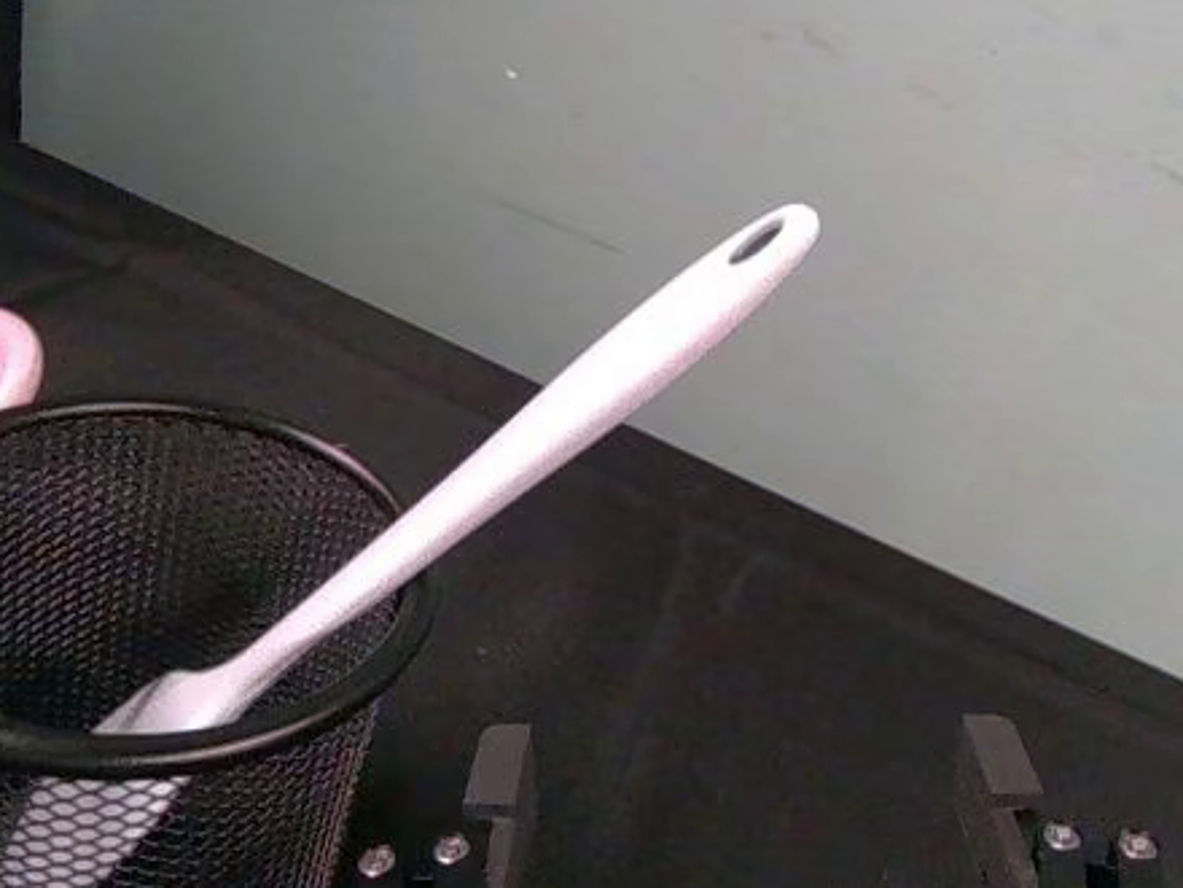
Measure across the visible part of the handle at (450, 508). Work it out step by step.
True size ~ 13.3 cm
Opposite edges: (232, 683), (816, 215)
Size in the image = sqrt((816 - 232)**2 + (683 - 215)**2) = 748 px
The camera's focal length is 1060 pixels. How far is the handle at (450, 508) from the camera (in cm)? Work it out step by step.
Distance = focal length * true size / size in the image = 1060 * 13.3 / 748 = 18.8 cm
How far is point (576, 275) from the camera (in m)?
0.781
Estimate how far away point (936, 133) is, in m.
0.669
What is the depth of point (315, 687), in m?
0.208
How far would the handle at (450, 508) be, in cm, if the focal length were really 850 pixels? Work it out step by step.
Distance = focal length * true size / size in the image = 850 * 13.3 / 748 = 15.1 cm
